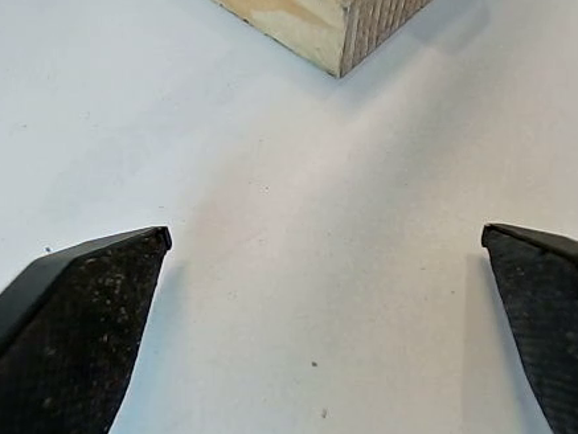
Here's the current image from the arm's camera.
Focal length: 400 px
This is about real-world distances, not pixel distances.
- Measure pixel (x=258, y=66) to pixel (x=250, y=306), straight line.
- I get 85 mm.
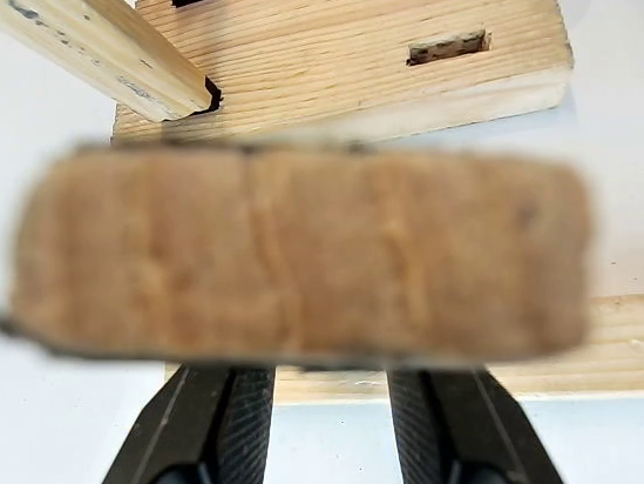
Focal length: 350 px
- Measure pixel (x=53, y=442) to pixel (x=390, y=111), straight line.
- I get 248 mm.
